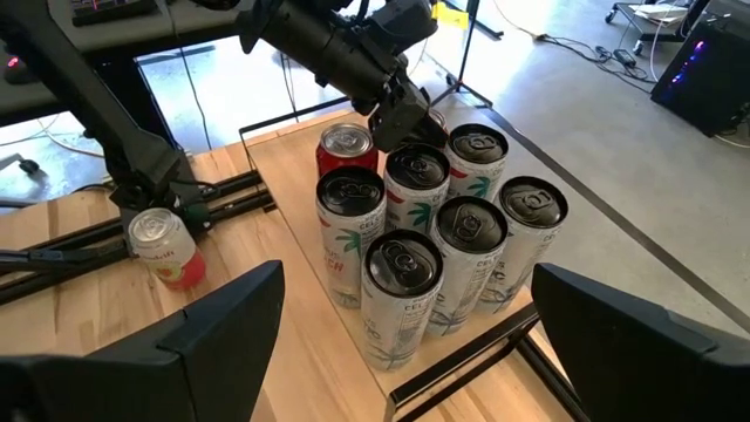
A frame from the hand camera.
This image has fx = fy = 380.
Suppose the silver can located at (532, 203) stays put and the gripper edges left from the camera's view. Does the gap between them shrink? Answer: No.
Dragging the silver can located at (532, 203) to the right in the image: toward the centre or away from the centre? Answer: Away from the centre.
